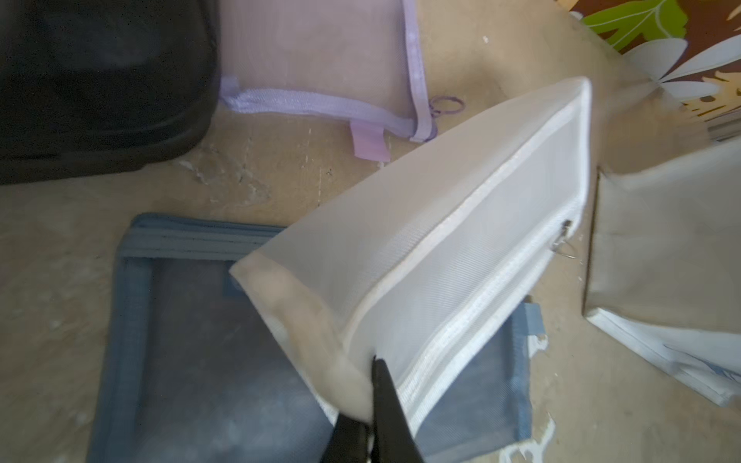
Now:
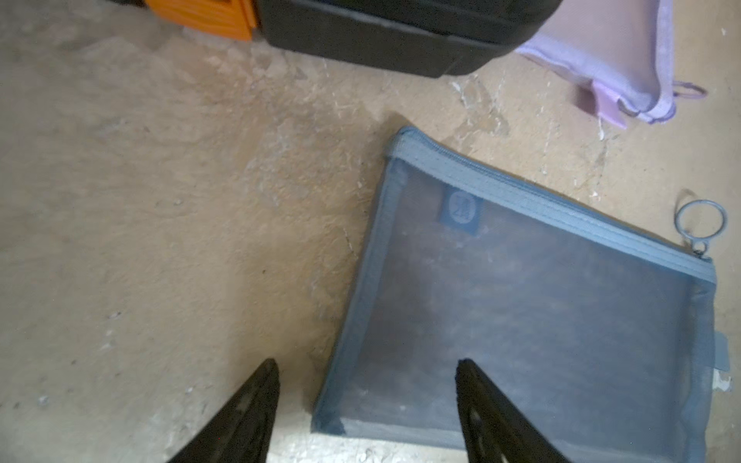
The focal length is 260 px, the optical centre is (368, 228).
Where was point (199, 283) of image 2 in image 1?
out of view
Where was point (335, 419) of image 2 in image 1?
out of view
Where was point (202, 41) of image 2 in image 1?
out of view
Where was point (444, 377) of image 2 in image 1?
out of view
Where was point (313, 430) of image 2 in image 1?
out of view
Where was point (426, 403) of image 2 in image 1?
out of view
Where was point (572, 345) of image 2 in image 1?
hidden
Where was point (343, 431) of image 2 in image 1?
out of view
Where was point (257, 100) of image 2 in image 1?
out of view
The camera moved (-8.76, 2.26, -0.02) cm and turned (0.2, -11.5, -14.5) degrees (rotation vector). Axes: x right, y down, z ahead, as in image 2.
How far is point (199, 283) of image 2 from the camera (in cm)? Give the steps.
Match in image 1: out of view, so can't triangulate
Depth ≈ 9.2 cm
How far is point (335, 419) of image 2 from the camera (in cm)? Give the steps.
Match in image 1: out of view, so can't triangulate
Depth ≈ 10.0 cm
